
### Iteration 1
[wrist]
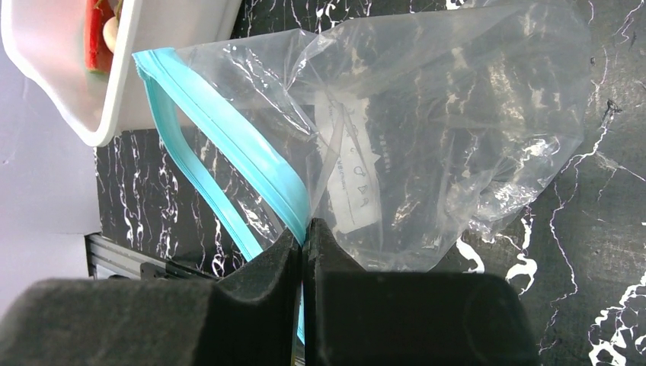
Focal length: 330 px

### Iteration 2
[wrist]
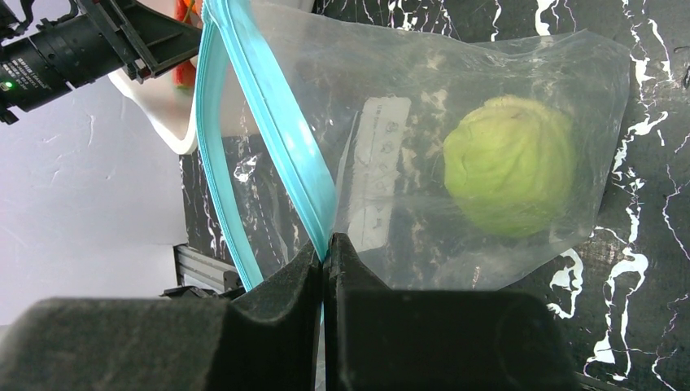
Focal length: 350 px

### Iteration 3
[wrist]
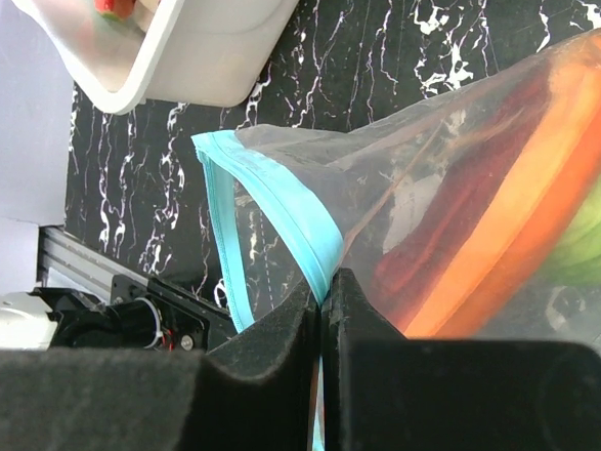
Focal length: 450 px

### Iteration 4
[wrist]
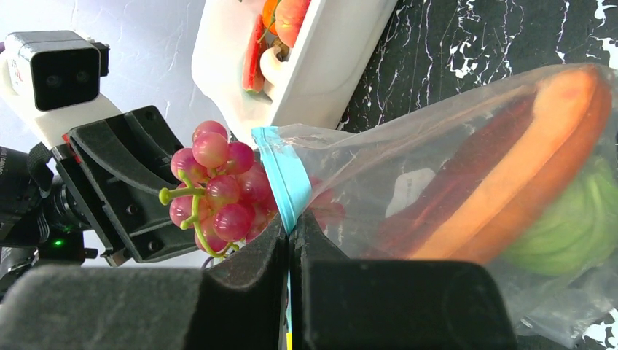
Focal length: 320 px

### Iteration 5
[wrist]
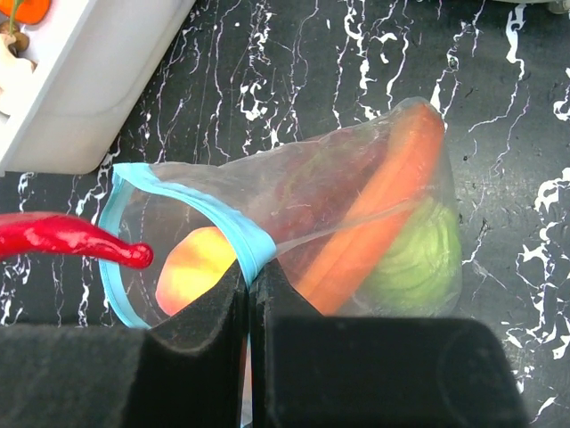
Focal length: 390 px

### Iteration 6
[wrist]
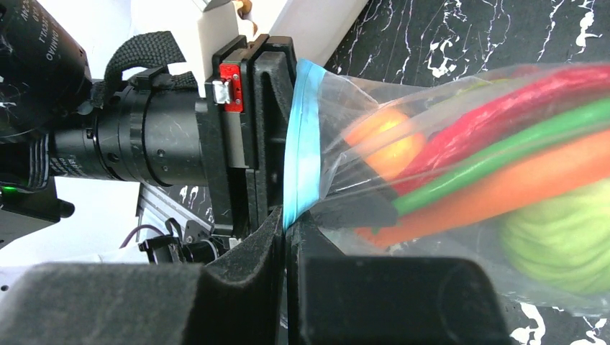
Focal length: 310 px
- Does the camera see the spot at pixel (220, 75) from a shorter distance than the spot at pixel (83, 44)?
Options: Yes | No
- Yes
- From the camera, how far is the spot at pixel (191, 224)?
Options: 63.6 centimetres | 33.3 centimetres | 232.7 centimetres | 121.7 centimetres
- 63.6 centimetres
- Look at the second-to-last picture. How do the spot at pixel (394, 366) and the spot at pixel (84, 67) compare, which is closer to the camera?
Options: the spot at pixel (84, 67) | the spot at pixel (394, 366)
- the spot at pixel (394, 366)
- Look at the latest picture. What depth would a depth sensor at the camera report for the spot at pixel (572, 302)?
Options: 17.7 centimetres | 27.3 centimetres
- 27.3 centimetres
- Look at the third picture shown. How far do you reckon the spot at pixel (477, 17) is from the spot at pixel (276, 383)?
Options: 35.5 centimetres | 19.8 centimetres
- 35.5 centimetres
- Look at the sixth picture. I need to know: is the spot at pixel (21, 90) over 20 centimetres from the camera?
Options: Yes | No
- No
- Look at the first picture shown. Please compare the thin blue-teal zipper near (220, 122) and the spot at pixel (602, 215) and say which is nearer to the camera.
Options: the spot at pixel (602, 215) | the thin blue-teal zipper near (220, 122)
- the thin blue-teal zipper near (220, 122)
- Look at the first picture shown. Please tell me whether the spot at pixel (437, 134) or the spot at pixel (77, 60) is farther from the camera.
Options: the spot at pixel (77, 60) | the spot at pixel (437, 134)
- the spot at pixel (77, 60)
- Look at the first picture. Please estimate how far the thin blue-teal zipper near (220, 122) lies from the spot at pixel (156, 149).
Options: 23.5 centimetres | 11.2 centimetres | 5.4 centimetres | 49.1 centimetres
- 49.1 centimetres
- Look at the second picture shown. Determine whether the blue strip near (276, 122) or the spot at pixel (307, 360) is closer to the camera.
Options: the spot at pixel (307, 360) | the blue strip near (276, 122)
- the spot at pixel (307, 360)
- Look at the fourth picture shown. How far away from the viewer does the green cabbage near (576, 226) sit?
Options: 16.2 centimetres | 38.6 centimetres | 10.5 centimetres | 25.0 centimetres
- 25.0 centimetres
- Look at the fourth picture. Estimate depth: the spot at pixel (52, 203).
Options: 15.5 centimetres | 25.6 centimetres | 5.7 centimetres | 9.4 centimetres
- 25.6 centimetres
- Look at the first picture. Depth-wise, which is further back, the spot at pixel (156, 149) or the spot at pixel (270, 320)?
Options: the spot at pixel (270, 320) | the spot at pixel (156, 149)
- the spot at pixel (156, 149)
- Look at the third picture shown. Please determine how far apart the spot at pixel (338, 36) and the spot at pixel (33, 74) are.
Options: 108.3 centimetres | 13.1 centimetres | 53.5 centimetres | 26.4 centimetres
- 53.5 centimetres
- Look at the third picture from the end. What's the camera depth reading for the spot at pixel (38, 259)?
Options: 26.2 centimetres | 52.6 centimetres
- 26.2 centimetres
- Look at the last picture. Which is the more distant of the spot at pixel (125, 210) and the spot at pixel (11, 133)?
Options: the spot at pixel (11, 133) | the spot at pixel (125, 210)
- the spot at pixel (125, 210)
